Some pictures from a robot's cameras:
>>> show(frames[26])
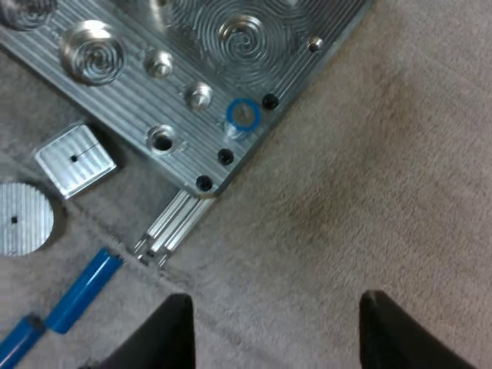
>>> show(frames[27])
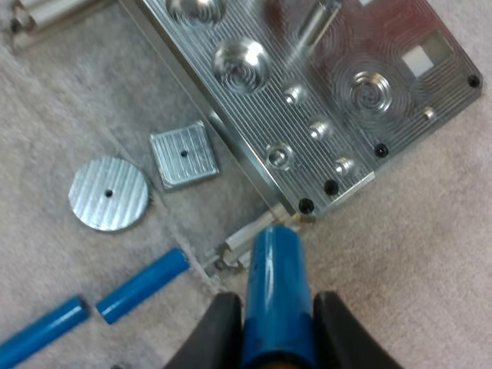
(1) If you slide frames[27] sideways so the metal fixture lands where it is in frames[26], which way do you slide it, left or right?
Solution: Left.
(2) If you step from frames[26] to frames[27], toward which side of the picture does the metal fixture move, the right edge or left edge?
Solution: Right edge.
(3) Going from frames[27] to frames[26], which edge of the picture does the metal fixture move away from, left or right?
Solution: Right.
